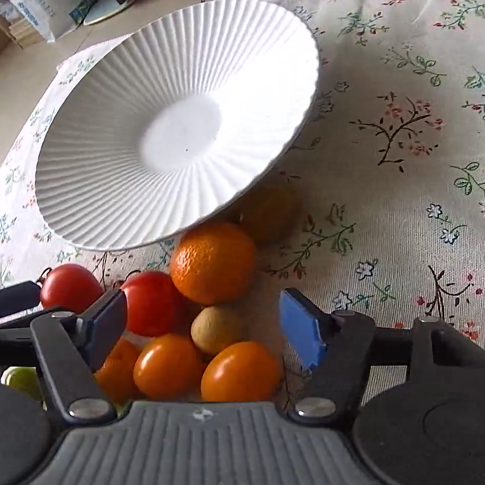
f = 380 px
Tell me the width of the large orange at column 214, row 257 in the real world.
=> 0.039 meters.
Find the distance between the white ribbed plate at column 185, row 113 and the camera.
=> 0.270 meters.
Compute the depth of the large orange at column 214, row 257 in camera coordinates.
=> 0.167 meters.
